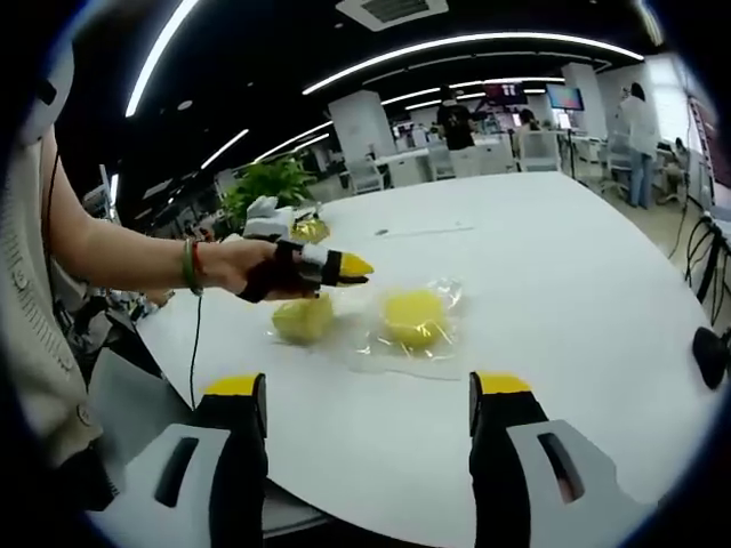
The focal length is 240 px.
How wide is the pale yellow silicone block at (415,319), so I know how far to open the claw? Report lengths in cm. Something like 7.6 cm.
